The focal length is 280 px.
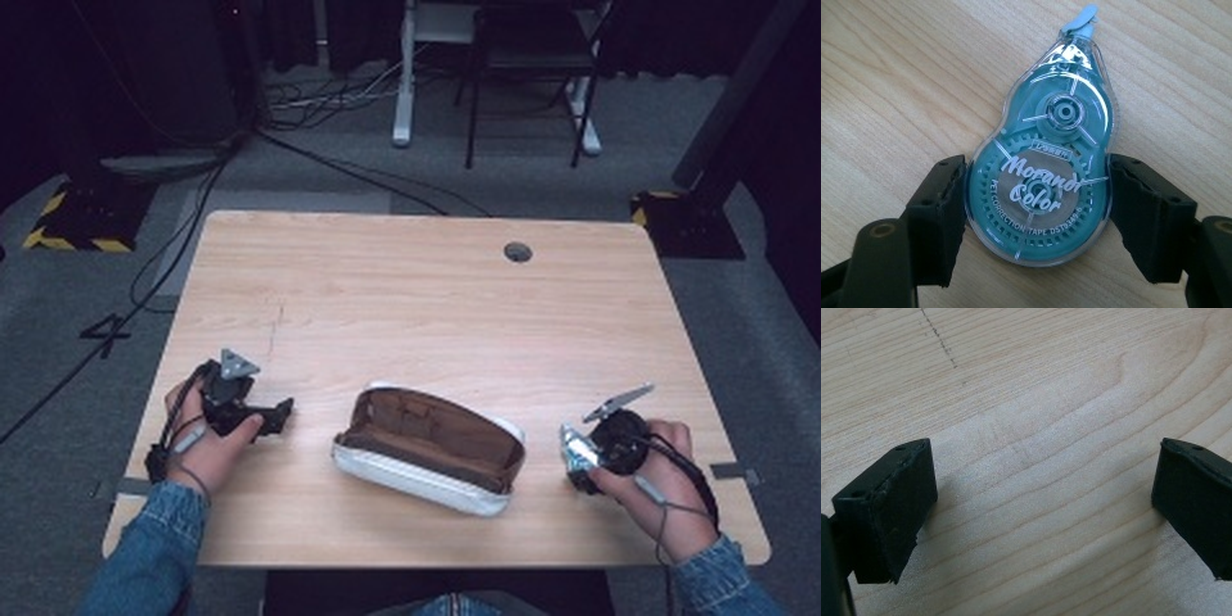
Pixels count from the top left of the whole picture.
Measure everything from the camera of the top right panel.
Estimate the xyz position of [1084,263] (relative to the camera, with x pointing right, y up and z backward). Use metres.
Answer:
(0.023, -0.043, -0.110)

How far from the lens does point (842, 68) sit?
106 millimetres

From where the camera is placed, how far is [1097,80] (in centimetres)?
8.5

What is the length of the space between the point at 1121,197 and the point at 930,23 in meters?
0.10

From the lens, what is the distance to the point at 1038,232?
83mm

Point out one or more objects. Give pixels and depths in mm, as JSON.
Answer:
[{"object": "correction tape", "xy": [1049, 173], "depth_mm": 81}]

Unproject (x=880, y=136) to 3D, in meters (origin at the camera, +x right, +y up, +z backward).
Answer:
(-0.057, 0.007, -0.106)

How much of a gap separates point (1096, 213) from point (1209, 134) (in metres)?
0.07

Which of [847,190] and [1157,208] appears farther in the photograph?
[847,190]

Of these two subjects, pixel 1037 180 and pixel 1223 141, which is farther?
pixel 1223 141

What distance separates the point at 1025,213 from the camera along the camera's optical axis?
8.2cm

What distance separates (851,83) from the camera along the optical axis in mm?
106

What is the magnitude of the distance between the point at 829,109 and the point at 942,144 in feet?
0.15

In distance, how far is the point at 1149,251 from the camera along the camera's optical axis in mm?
72

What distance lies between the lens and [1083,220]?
8.3 cm

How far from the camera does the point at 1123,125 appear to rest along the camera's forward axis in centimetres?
11.2
